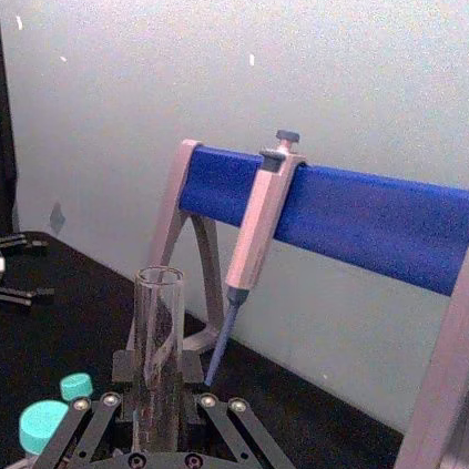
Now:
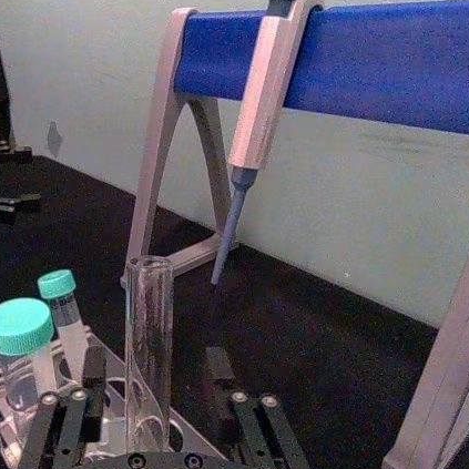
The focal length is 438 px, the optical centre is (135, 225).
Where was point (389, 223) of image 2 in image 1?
[363, 334]
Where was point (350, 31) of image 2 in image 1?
[328, 187]
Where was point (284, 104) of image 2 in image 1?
[273, 237]
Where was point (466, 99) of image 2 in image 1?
[415, 257]
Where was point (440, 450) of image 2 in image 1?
out of view
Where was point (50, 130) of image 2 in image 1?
[54, 210]
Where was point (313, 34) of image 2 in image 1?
[298, 185]
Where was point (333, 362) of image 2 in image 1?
[313, 463]
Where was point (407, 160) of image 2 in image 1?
[377, 281]
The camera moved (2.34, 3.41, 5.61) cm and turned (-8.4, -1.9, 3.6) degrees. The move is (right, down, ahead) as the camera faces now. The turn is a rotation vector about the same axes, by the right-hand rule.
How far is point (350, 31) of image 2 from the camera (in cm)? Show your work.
Match in image 1: (328, 187)
Lens distortion: small
With the camera's turn undone = (328, 187) rotated by (8.4, 1.9, -3.6) degrees = (346, 107)
Shift in y = 107 − 31 = 76 px
Pixels from centre = 107 − 225 = -118 px
Depth = (focal length × move down − pixels from centre × move ahead) / shift = (438 × 3.41 − (-118) × 5.61) / 76 = (1493.58 − (-661.98)) / 76 = 2155.56 / 76 = 28.4 cm
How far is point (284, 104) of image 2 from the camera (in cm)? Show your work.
Match in image 1: (273, 237)
Lens distortion: small
With the camera's turn undone = (273, 237) rotated by (8.4, 1.9, -3.6) degrees = (289, 163)
Shift in y = 163 − 104 = 59 px
Pixels from centre = 163 − 225 = -62 px
Depth = (focal length × move down − pixels from centre × move ahead) / shift = (438 × 3.41 − (-62) × 5.61) / 59 = (1493.58 − (-347.82)) / 59 = 1841.4 / 59 = 31.2 cm
